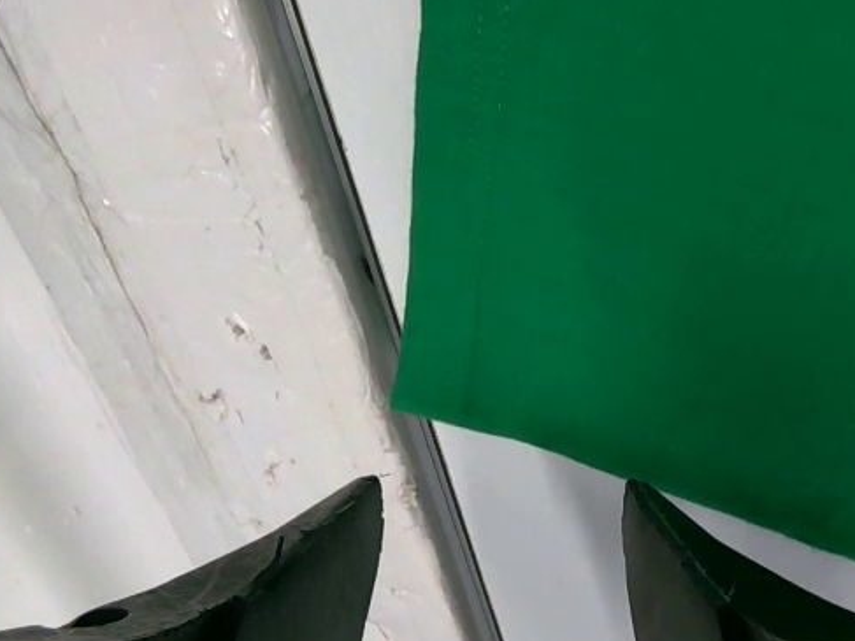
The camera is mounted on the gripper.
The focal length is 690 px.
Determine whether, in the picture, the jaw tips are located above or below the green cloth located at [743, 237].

The jaw tips appear below the green cloth located at [743, 237] in the picture.

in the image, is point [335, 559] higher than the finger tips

No.

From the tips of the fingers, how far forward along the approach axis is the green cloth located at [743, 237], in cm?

4.3 cm.

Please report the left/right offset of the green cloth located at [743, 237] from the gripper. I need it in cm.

Roughly 5.2 cm right.

